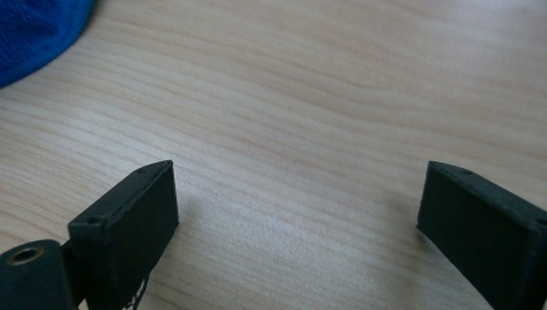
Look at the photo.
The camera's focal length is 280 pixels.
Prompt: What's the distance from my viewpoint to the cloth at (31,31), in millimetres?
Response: That's 130 millimetres.

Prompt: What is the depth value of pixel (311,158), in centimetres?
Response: Its depth is about 11.4 centimetres.

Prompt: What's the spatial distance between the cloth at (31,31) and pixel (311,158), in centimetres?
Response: Just about 14.2 centimetres.

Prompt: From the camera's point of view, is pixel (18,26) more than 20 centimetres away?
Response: no

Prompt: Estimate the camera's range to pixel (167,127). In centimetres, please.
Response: It's 11.9 centimetres away.

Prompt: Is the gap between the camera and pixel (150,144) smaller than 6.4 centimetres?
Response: no

